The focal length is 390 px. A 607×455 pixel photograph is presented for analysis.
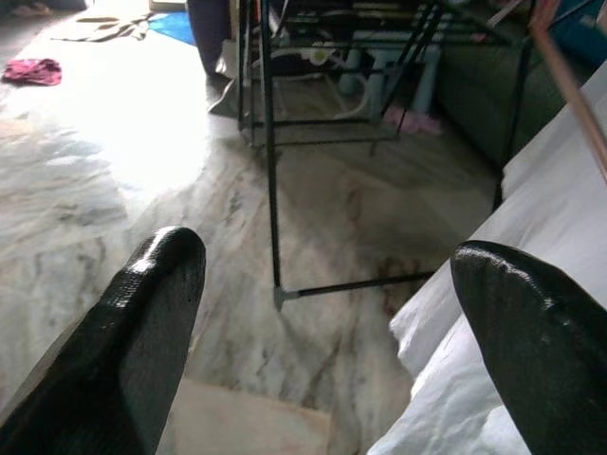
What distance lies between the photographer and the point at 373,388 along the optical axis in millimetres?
768

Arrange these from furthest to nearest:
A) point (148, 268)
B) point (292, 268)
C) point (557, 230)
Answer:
point (292, 268) > point (557, 230) > point (148, 268)

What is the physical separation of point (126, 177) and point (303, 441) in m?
0.869

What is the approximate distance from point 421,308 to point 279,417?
33.7cm

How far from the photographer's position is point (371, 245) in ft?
3.381

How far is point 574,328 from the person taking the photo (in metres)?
0.062

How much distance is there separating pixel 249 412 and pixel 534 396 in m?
0.731

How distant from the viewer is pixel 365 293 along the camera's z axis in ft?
3.013

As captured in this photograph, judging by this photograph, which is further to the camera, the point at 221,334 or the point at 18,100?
the point at 18,100

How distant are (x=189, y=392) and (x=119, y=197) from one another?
23.73 inches

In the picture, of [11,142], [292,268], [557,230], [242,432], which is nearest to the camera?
[557,230]

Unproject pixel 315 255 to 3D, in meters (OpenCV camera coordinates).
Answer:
(0.022, 0.075, 0.991)

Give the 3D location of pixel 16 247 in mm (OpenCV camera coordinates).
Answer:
(-696, 52, 918)

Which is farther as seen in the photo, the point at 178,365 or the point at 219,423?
the point at 219,423

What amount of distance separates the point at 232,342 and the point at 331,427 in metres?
0.257

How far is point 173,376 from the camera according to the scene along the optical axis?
0.265ft

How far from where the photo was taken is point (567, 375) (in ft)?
0.202

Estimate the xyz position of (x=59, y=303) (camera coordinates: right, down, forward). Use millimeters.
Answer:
(-535, 168, 827)

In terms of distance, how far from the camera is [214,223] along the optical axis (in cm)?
103.5

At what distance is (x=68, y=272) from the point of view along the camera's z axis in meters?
0.883

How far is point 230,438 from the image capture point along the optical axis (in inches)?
26.79

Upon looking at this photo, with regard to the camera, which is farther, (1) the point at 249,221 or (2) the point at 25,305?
(1) the point at 249,221

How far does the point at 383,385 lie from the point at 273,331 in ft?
0.828
